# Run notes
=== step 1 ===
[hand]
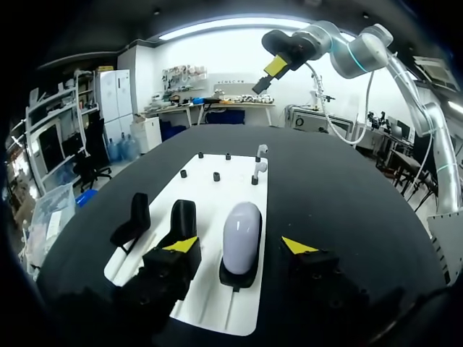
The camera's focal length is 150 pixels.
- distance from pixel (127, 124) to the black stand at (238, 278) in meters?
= 3.62
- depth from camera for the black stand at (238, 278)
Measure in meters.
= 0.09
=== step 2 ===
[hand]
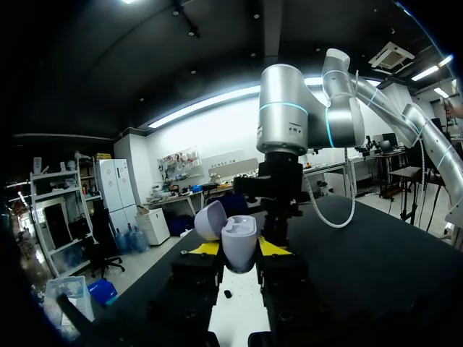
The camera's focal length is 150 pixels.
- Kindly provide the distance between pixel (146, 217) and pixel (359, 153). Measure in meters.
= 4.19
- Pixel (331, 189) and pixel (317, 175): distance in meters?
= 0.55
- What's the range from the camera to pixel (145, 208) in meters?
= 2.29
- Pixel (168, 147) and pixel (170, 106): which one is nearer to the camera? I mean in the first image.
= pixel (168, 147)
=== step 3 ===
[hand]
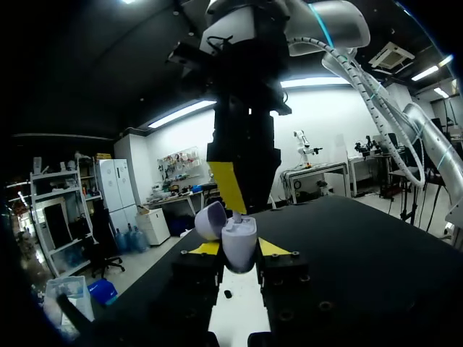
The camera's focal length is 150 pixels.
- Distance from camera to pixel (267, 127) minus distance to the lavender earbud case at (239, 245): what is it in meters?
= 0.03
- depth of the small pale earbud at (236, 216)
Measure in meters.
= 0.10
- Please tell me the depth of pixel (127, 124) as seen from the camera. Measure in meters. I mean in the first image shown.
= 2.42
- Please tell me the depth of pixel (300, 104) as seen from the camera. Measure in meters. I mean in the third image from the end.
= 2.48
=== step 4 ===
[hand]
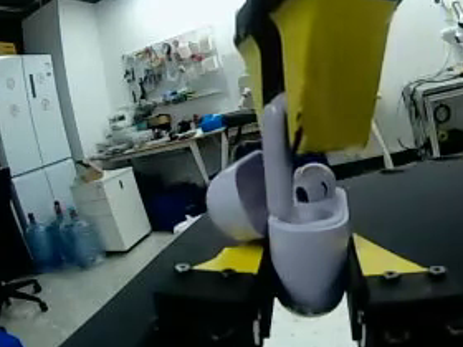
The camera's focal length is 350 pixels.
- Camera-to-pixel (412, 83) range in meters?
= 2.44
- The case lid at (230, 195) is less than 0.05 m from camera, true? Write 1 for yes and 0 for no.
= 0
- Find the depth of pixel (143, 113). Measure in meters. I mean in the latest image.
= 3.62
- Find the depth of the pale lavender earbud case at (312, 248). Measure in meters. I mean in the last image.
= 0.09
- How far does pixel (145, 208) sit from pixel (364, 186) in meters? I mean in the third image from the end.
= 4.47
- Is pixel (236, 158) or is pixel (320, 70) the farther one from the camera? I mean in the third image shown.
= pixel (320, 70)
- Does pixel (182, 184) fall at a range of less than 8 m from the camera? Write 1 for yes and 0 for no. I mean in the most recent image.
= 1
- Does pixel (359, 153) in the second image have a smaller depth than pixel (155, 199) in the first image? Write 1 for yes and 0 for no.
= 0
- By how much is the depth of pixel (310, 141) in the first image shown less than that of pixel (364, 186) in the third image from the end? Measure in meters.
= 2.12
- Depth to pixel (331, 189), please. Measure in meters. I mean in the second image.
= 2.96
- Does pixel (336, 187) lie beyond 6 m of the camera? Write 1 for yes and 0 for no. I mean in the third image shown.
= 0
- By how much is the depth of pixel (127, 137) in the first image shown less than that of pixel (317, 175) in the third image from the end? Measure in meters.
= 0.81
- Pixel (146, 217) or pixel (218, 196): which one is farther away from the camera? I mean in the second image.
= pixel (218, 196)
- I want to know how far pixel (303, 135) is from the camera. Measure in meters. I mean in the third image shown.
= 2.78
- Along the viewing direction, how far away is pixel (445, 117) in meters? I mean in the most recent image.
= 2.28
